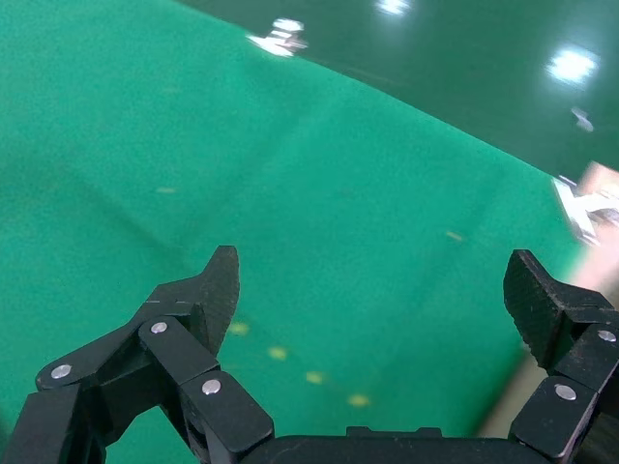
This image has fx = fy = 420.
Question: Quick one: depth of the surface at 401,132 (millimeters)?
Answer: 499

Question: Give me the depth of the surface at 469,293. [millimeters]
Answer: 415

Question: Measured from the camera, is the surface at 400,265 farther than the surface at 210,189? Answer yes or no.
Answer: no

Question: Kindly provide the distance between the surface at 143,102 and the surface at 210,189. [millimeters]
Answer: 210

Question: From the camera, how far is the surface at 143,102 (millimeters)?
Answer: 656

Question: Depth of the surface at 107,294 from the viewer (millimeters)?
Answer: 543

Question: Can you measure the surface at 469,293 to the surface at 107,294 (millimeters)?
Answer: 431

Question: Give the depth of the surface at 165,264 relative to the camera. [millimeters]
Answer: 534

